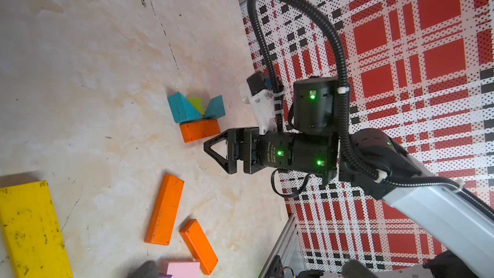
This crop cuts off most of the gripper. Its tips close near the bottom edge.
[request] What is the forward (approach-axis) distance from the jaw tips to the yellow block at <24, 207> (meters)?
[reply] 0.060 m
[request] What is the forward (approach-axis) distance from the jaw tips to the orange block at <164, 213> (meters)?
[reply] 0.141 m
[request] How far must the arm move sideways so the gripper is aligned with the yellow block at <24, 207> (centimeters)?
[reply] 18.1 cm to the left
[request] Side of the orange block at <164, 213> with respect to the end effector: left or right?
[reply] Left
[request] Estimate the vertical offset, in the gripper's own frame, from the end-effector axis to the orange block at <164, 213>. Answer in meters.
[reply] 0.087 m down
